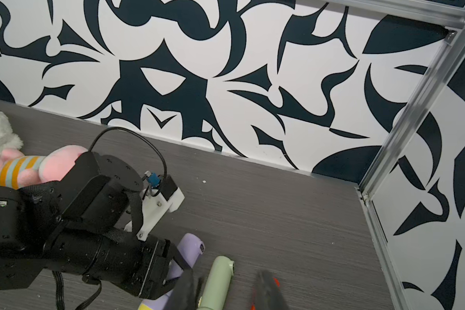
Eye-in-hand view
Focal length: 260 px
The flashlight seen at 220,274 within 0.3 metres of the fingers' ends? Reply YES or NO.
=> NO
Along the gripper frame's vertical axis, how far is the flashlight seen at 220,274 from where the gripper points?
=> down: 0.289 metres
